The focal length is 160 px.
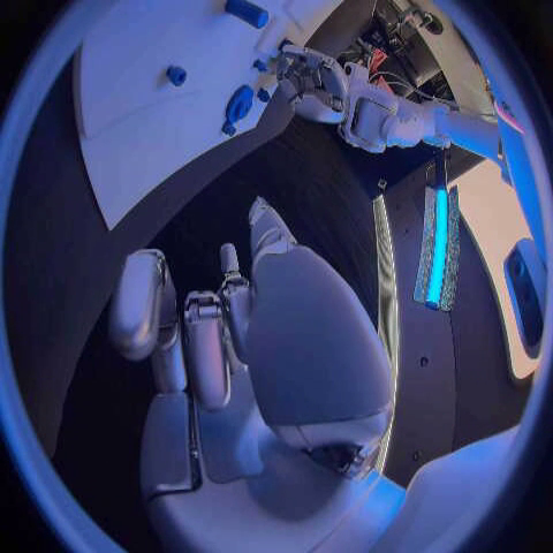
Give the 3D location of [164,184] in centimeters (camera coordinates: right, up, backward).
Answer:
(-17.8, 12.1, -20.7)

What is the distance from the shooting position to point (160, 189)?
206mm

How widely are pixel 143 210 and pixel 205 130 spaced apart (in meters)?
0.141

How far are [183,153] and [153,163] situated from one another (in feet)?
0.191

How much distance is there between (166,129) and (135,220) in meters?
0.125

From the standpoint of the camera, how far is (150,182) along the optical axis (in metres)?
0.160

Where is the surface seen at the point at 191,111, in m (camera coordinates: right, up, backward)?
(-0.099, 0.164, -0.138)

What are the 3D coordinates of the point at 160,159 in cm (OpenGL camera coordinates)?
(-14.4, 12.1, -15.1)

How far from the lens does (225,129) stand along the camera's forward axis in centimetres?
22.9

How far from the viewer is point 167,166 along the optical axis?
0.570 ft

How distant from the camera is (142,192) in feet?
0.512

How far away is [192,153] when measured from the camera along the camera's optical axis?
0.685ft

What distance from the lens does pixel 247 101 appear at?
19.9 cm

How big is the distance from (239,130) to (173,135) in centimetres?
20.6

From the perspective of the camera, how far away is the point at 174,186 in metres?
0.239

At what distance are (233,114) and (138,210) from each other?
0.196 metres

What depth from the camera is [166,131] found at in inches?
5.02
